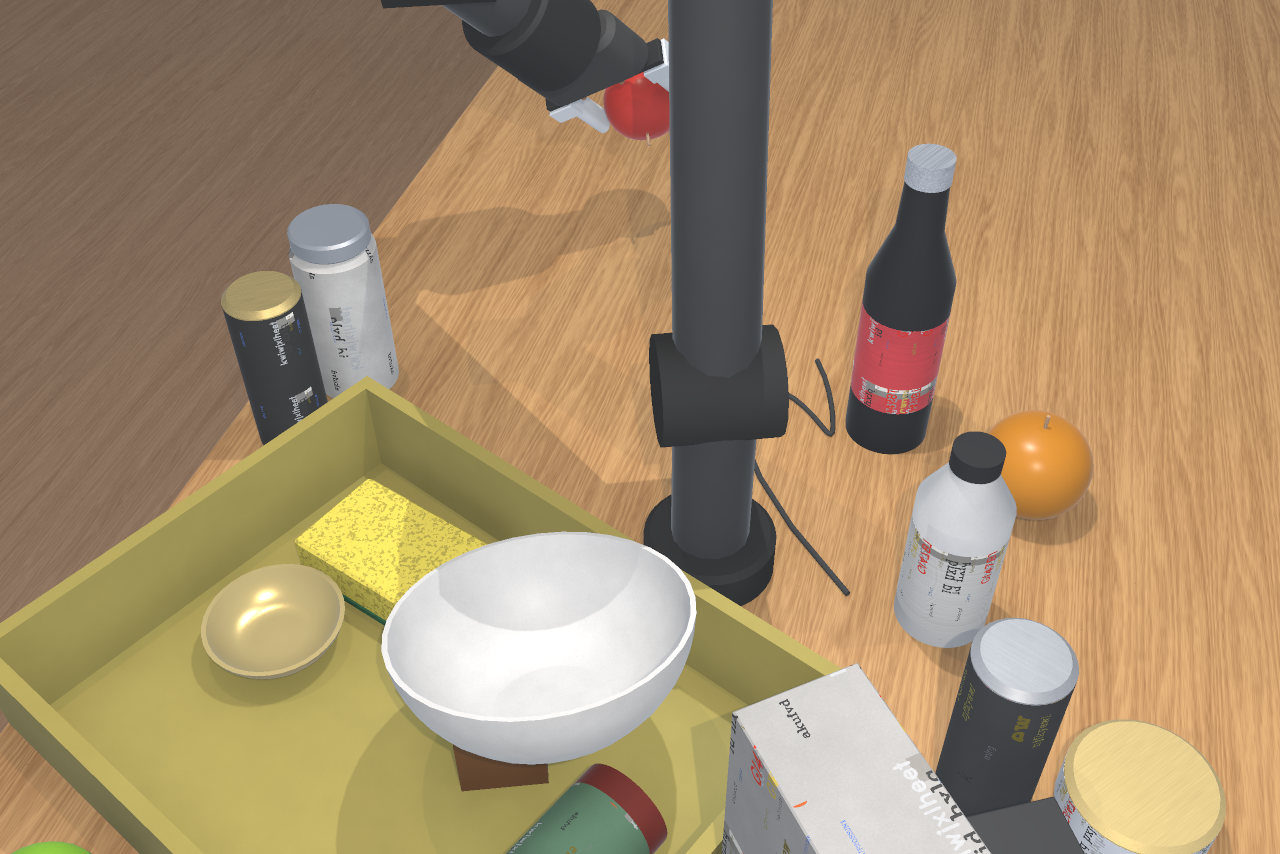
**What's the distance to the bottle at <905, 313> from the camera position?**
about 843 mm

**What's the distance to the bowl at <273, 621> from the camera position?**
about 814 mm

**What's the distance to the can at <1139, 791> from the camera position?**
about 691 mm

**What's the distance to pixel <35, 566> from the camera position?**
about 1785 mm

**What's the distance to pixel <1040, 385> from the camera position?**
about 985 mm

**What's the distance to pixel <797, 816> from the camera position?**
about 483 mm

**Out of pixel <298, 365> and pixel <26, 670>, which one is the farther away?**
pixel <298, 365>

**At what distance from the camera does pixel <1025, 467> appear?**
about 839 mm

